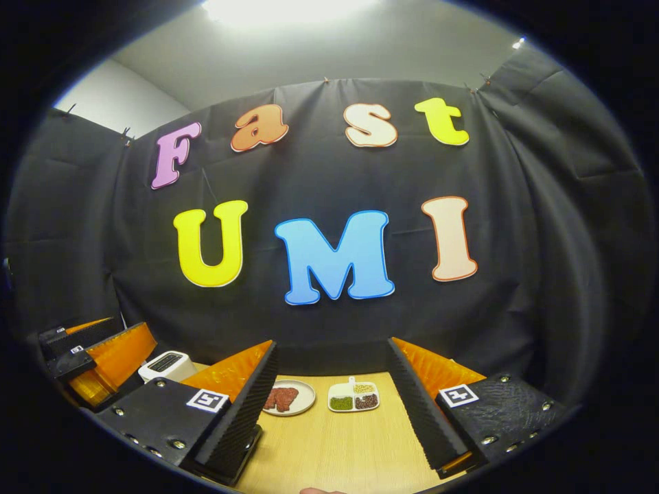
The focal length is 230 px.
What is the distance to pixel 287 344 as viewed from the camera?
0.685 m

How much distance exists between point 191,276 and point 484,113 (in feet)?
4.523

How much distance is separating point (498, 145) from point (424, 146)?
1.056 feet

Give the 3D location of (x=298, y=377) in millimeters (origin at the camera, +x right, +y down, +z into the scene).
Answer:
(-115, 551, 687)

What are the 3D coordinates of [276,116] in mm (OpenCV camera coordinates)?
(-196, -565, 684)

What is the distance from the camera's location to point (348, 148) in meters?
0.663

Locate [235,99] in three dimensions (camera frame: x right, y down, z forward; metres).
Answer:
(-0.402, -0.733, 0.692)

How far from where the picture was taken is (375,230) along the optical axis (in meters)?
0.657

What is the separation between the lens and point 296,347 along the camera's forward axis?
68.4 centimetres

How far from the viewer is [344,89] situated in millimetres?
664

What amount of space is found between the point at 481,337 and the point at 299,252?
767 mm

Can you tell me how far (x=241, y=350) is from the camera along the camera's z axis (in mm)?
694

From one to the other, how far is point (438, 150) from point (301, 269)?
0.659 metres

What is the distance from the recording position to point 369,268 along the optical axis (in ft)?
2.163

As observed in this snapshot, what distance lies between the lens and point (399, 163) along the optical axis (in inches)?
25.58

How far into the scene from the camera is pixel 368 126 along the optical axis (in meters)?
0.661

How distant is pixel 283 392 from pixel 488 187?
1.054 metres

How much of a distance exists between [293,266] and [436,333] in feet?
1.820
